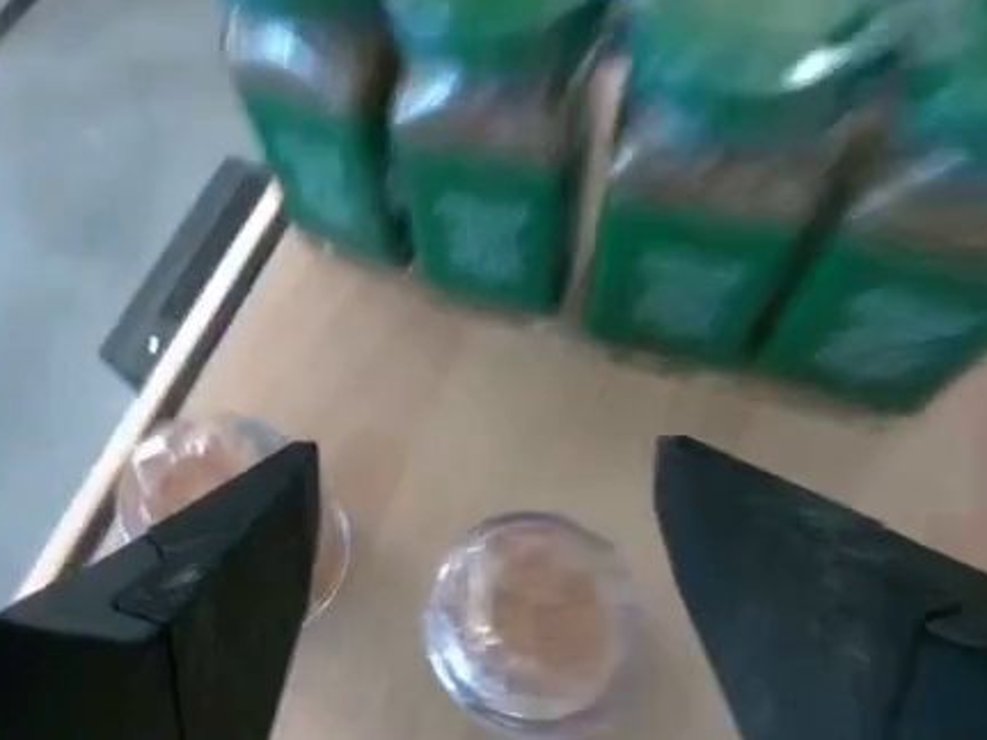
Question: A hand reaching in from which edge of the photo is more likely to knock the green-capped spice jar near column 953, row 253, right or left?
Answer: Right.

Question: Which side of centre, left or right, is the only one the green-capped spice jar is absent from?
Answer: Left.

